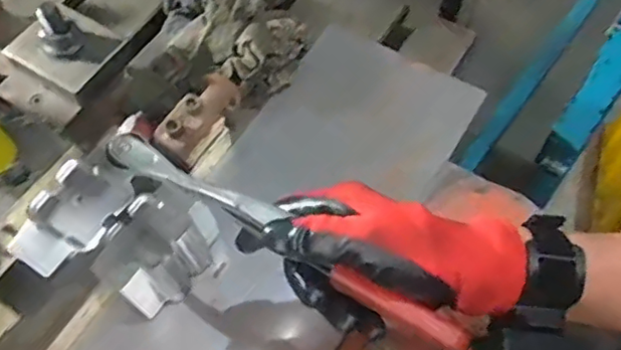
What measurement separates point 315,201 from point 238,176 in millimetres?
426

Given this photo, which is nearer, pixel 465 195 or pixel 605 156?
pixel 465 195

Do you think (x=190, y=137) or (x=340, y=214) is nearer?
(x=340, y=214)

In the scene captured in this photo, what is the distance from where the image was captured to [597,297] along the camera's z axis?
362mm

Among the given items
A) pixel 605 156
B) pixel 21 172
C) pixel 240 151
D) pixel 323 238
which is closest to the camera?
pixel 323 238

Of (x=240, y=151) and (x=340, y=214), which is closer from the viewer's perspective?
(x=340, y=214)

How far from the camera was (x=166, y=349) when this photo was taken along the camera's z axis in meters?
0.533

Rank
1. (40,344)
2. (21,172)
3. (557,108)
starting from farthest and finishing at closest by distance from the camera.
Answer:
1. (557,108)
2. (40,344)
3. (21,172)

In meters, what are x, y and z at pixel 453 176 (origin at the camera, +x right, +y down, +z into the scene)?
(0.136, 0.001, 0.575)

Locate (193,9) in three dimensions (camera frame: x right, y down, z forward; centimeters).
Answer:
(-12.9, -18.3, 67.1)

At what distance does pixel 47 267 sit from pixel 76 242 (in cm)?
2.3

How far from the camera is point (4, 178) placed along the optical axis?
0.463m

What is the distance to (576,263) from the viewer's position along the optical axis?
0.352 meters

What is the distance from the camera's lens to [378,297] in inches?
14.30

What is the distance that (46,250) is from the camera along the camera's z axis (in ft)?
1.321

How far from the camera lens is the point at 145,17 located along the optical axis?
2.370 ft

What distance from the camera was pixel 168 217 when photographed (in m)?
0.511

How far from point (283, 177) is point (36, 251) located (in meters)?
0.412

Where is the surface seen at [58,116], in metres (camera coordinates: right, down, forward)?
(-0.249, -0.058, 0.600)

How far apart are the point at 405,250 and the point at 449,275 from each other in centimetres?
2.9

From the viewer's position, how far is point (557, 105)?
162.5 cm

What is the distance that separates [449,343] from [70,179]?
0.910 ft

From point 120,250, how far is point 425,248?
0.278 meters
